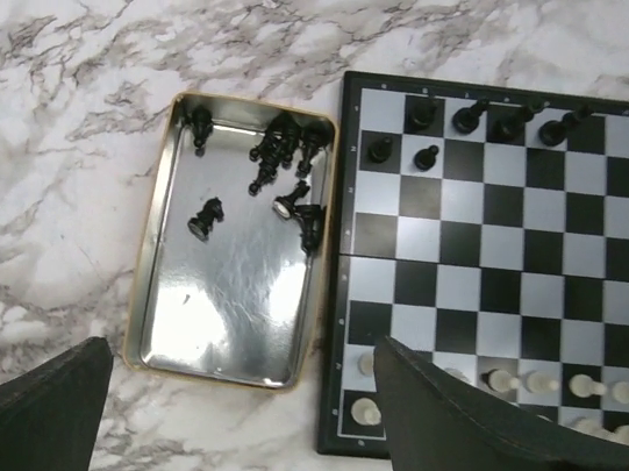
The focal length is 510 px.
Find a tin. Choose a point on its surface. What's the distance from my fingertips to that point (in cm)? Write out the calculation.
Where the fingertips would meet: pixel (240, 349), depth ≈ 14.9 cm
Tin: pixel (233, 305), depth ≈ 37.2 cm
Ahead = object depth - fingertip depth = 37.2 - 14.9 = 22.3 cm
Right of the fingertips ≈ -1.6 cm
Down from the fingertips ≈ -0.4 cm
Distance = √(ahead² + right² + down²) = √(22.3² + (-1.6)² + (-0.4)²) = 22.4 cm
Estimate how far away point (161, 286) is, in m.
0.372
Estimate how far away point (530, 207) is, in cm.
37.4
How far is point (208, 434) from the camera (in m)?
0.364
